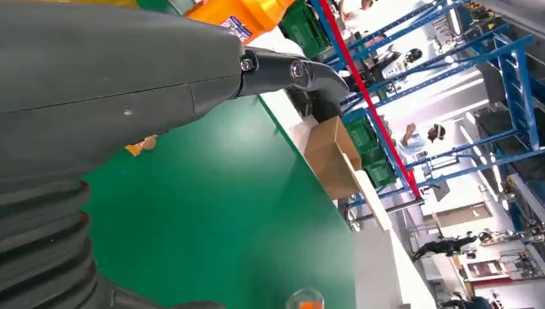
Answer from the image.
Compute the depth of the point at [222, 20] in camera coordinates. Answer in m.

0.408

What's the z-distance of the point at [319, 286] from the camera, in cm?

70.0

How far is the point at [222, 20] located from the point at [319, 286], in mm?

636

